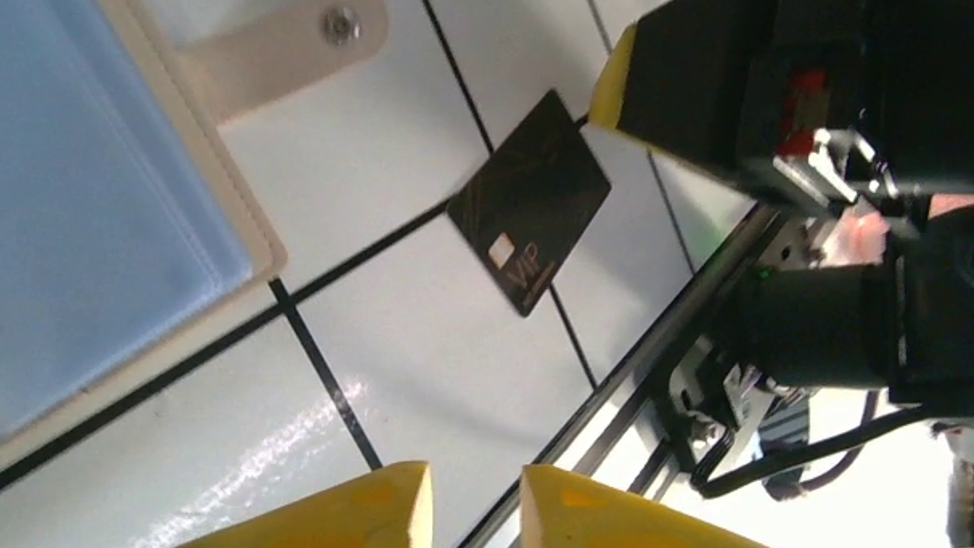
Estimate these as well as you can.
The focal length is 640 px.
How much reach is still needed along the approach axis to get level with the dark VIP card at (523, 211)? Around 0.160 metres forward.
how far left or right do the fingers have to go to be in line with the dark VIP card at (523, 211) About 0.020 metres right.
